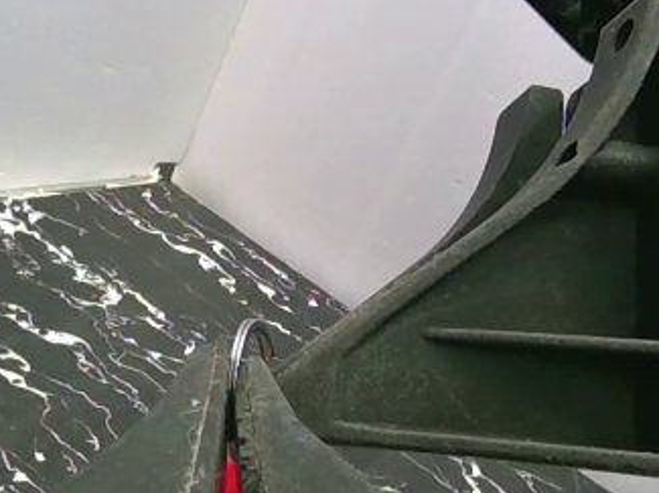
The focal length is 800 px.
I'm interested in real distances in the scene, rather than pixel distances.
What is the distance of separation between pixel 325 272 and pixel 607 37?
25.97 inches

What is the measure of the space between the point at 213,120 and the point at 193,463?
0.845 metres

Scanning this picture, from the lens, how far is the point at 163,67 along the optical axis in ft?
2.685

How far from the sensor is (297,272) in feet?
2.741

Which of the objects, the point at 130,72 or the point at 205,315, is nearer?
the point at 205,315

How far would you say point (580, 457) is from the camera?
0.160 metres

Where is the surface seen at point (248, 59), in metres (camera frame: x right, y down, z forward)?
(-0.090, -0.204, 0.876)

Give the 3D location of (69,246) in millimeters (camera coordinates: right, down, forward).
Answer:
(-221, 0, 658)

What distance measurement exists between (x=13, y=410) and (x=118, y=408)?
0.232 ft

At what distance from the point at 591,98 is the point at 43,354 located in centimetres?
42.9

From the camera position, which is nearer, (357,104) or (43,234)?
(43,234)

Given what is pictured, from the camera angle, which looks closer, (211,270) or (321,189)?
(211,270)

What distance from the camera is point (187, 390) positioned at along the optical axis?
0.118 m

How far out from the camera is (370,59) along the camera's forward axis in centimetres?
81.2

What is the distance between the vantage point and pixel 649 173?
17.1 cm

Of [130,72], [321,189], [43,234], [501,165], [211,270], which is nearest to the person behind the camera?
[501,165]

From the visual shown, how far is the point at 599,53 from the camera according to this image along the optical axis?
19.1 centimetres

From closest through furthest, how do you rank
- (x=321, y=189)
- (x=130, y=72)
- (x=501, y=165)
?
(x=501, y=165)
(x=130, y=72)
(x=321, y=189)

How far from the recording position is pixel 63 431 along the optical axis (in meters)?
0.463

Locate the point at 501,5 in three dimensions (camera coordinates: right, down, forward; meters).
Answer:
(0.154, -0.218, 0.748)

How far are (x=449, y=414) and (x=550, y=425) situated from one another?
0.067 feet

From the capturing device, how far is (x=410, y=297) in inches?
6.48

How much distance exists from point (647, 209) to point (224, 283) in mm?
574
